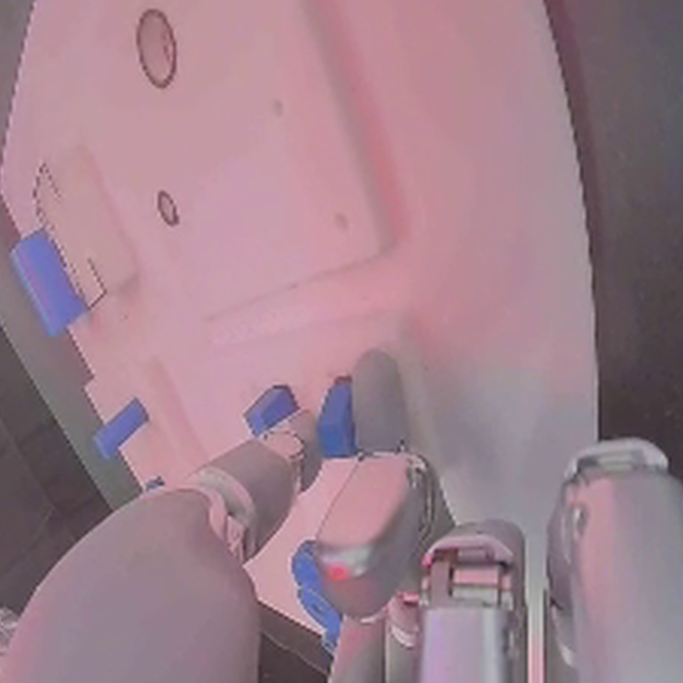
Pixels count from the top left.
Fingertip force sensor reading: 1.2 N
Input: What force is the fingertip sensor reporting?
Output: 1.2 N
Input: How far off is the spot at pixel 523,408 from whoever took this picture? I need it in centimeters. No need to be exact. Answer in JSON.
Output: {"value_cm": 12}
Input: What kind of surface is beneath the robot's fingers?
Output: A pale, pinkish molded panel with round holes and recessed areas.
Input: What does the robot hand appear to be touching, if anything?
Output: A small blue piece
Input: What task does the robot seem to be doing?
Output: Handling blue pieces on a molded panel
